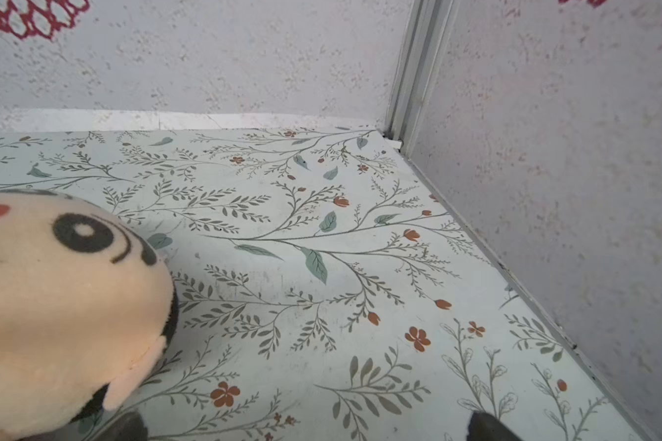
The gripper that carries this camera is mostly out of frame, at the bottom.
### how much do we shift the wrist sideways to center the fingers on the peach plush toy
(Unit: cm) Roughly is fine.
11 cm to the left

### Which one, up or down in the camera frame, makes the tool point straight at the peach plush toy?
up

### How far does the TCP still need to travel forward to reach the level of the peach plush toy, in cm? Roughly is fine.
roughly 3 cm

